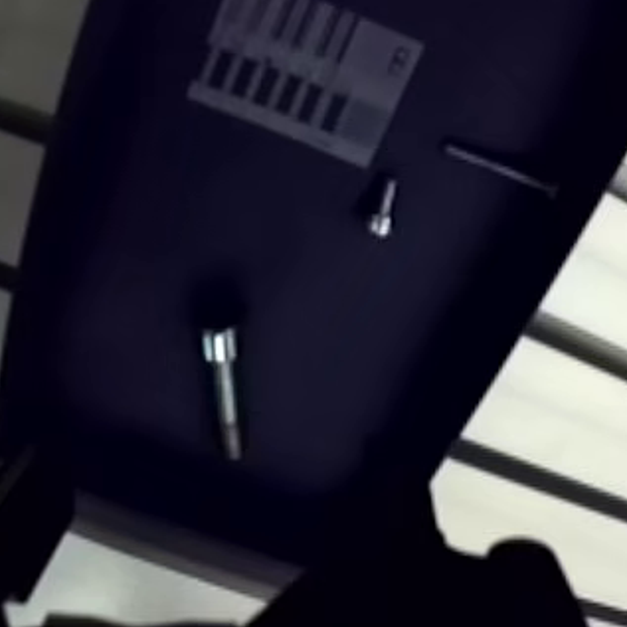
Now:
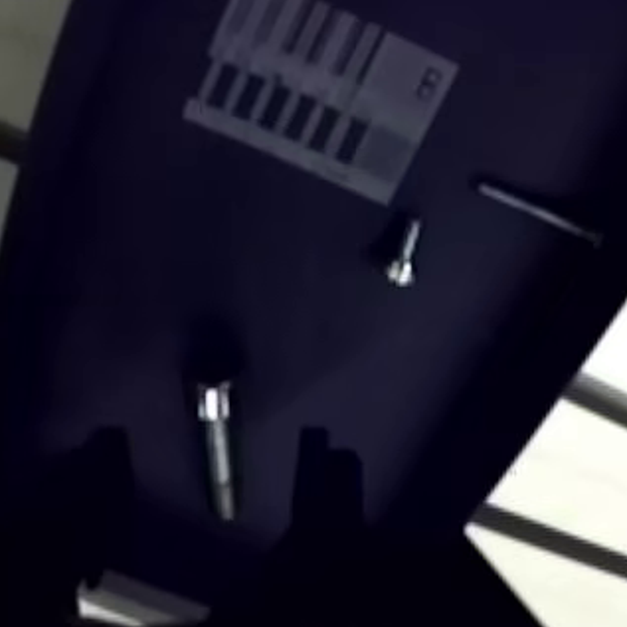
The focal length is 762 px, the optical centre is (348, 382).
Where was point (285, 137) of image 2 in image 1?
[276, 111]
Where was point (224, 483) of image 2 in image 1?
[231, 424]
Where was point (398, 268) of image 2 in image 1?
[378, 222]
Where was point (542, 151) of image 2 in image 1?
[501, 115]
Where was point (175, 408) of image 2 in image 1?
[183, 355]
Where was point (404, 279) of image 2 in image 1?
[383, 232]
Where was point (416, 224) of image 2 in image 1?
[392, 183]
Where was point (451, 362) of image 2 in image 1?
[431, 307]
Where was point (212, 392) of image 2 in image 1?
[219, 337]
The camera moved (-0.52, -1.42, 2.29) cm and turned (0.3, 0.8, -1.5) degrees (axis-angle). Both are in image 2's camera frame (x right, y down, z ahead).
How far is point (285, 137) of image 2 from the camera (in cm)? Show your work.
Same point in image 1: (276, 111)
Lens distortion: too large to triangulate
Depth by eye ≈ 16.0 cm
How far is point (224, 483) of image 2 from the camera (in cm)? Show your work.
Same point in image 1: (231, 424)
Lens distortion: small
Without the rotation = (231, 424) rotated by (-0.3, -0.8, 1.5) degrees = (219, 425)
Parallax in y = 425 − 483 = -58 px
Pixels from centre = 425 − 382 = 43 px
Depth = (focal length × move down − pixels from centre × move ahead) / parallax = (762 × (-1.42) − 43 × 2.29) / (-58) = (-1082.04 − 98.47) / (-58) = -1180.51 / (-58) = 20.4 cm
